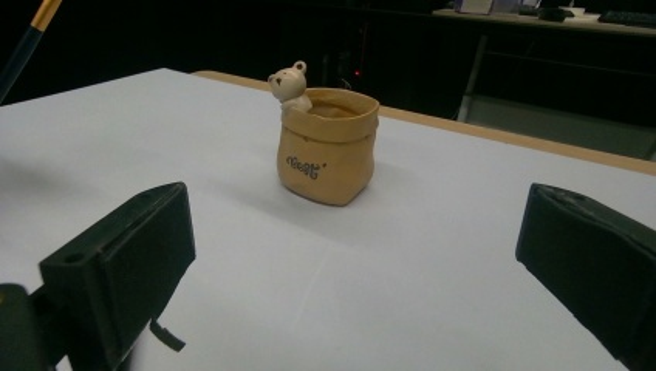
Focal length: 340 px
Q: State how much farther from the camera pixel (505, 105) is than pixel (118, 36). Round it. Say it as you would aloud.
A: Thirty-one centimetres.
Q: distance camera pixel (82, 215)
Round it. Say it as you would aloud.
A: Twenty-six centimetres.
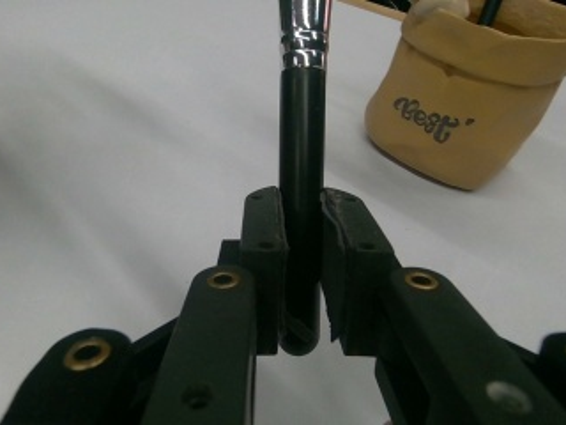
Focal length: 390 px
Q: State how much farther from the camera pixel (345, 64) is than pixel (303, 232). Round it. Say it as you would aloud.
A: Twenty-two centimetres.
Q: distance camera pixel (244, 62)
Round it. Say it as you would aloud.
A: Twenty-nine centimetres.
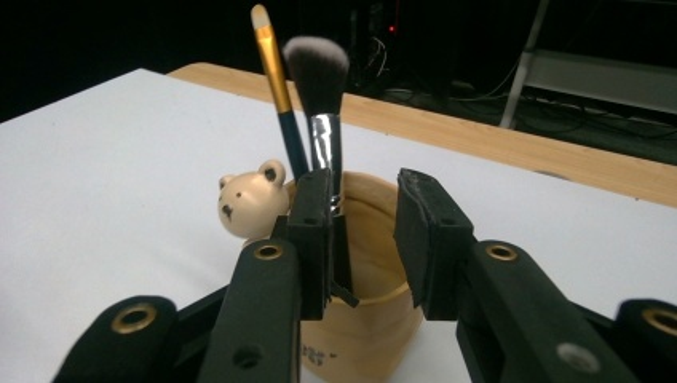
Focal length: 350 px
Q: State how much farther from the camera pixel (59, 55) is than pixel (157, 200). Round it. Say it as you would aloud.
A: Sixty-nine centimetres.
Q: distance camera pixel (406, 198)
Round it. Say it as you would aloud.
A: Nine centimetres.
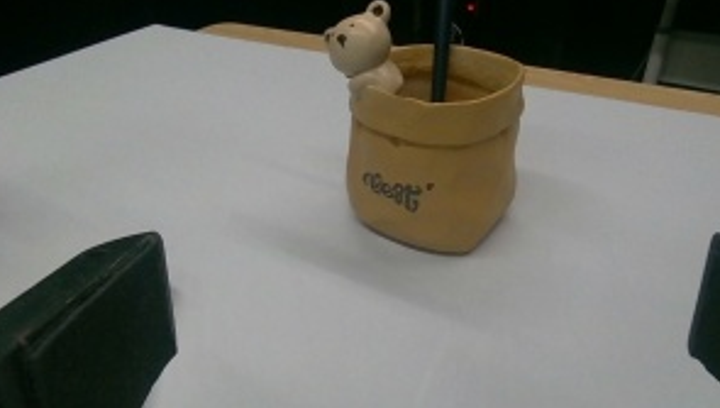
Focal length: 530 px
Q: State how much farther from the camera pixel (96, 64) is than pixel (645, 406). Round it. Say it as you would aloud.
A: Thirty-six centimetres.
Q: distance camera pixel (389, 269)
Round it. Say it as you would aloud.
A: Twenty-five centimetres.
